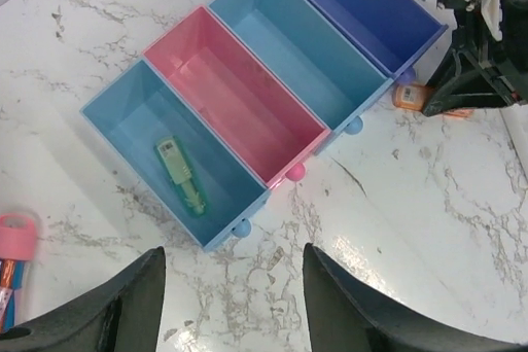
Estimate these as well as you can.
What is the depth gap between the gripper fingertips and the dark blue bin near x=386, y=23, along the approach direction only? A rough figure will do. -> 33 centimetres
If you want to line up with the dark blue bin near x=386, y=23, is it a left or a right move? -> Right
